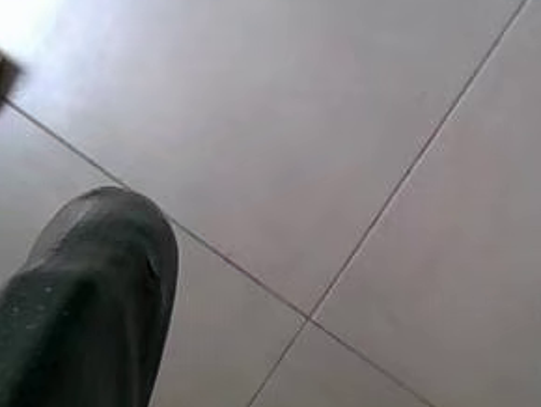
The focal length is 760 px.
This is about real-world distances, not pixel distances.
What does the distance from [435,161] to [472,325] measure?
0.15 m

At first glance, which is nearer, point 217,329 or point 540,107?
point 540,107

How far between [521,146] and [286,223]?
21.9 centimetres

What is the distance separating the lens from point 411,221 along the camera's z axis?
0.66 metres

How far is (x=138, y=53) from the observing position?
2.328ft

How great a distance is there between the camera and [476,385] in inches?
25.90

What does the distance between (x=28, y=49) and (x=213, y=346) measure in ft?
1.07

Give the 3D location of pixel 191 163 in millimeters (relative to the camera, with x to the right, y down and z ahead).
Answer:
(-70, -37, 708)

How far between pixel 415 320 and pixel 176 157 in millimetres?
263

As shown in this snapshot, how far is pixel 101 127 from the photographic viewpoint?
726 millimetres

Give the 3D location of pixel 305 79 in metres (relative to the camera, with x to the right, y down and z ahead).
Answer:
(0.032, -0.109, 0.672)

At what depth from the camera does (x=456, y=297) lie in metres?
0.66

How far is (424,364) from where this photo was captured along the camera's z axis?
0.67 m

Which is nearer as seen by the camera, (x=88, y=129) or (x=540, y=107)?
(x=540, y=107)

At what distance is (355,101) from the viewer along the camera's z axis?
66.3 cm

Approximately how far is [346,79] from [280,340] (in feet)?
0.81

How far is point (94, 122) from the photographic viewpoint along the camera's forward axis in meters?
0.73

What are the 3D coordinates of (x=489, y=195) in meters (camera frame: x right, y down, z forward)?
(0.190, -0.007, 0.639)

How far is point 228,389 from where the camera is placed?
721mm

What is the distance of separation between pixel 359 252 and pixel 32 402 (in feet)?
2.04
